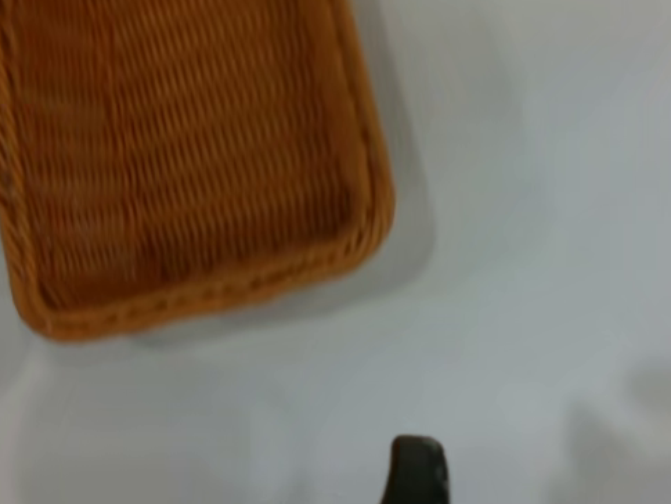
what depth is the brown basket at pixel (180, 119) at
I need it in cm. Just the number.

51.1

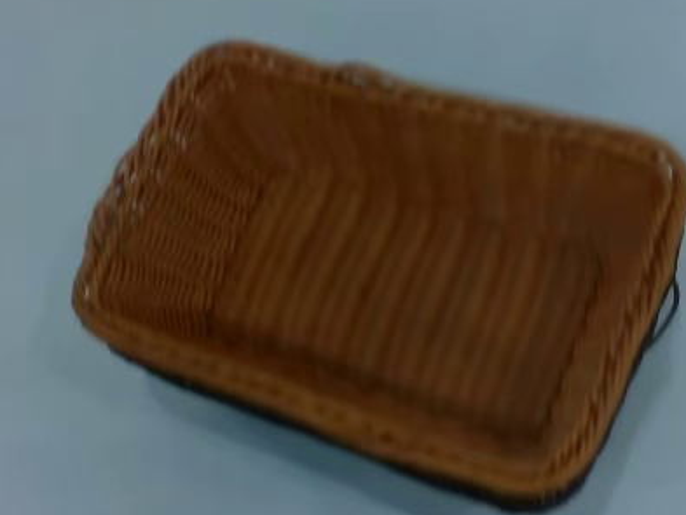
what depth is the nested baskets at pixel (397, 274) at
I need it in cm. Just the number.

65.1

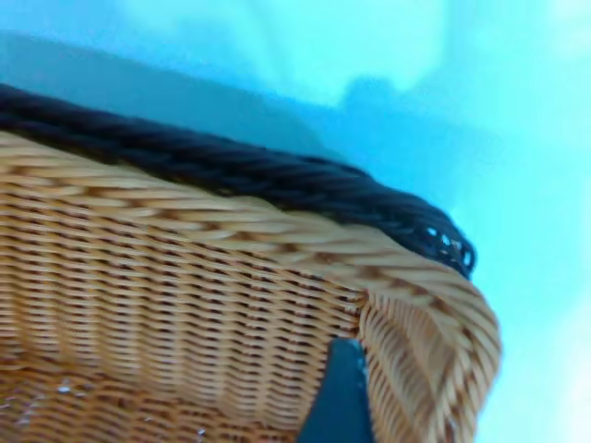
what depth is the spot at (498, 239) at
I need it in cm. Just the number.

33.6

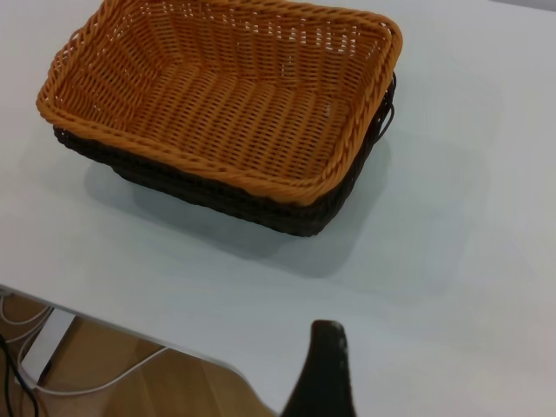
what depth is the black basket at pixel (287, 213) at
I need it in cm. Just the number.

45.4

